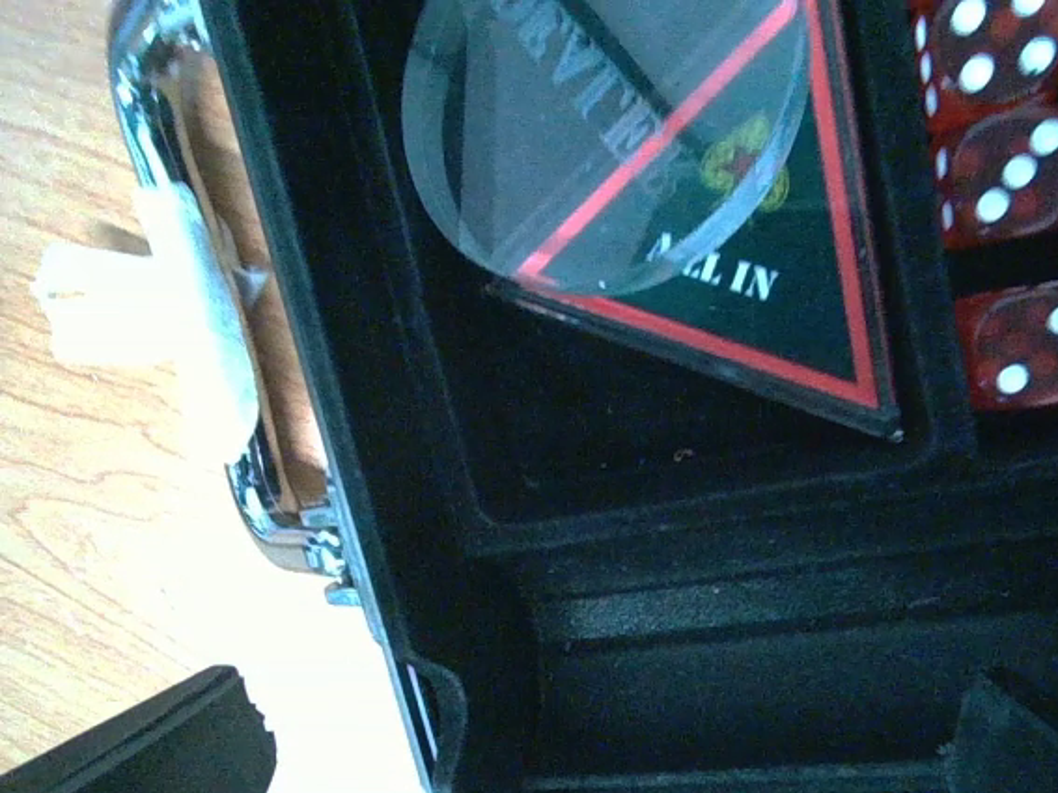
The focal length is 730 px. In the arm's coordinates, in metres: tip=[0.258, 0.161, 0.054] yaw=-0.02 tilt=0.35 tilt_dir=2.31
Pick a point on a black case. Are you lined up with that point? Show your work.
Black case: at (691, 620)
Spot straight below the gripper: (659, 595)
Error right in the image ~ 0.005 m
Error up in the image ~ -0.005 m
Image right, in the arm's axes = (cos(yaw), sin(yaw)) = (cos(-0.02), sin(-0.02)) = (1.000, -0.020)
Image up, in the arm's axes = (-sin(yaw), cos(yaw)) = (0.020, 1.000)
Move = error right * image right + error up * image up = 0.005 * (1.000, -0.020) + (-0.005) * (0.020, 1.000) = (0.005, -0.005) m
New position = tip + move = (0.258, 0.161) + (0.005, -0.005) = (0.263, 0.156) m
Length of the move = sqrt(0.005**2 + (-0.005)**2) = 0.007 m
Lined up (within 0.02 m)? 0.007 < 0.02, so yes
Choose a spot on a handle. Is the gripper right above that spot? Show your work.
Handle: at (152, 32)
Spot straight below the gripper: (659, 595)
Error right in the image ~ -0.085 m
Error up in the image ~ 0.095 m
Image right, in the arm's axes = (cos(yaw), sin(yaw)) = (cos(-0.02), sin(-0.02)) = (1.000, -0.020)
Image up, in the arm's axes = (-sin(yaw), cos(yaw)) = (0.020, 1.000)
Move = error right * image right + error up * image up = -0.085 * (1.000, -0.020) + 0.095 * (0.020, 1.000) = (-0.083, 0.097) m
New position = tip + move = (0.258, 0.161) + (-0.083, 0.097) = (0.175, 0.258) m
Length of the move = sqrt((-0.083)**2 + 0.097**2) = 0.128 m
Lined up (within 0.02 m)? 0.128 >= 0.02, so no
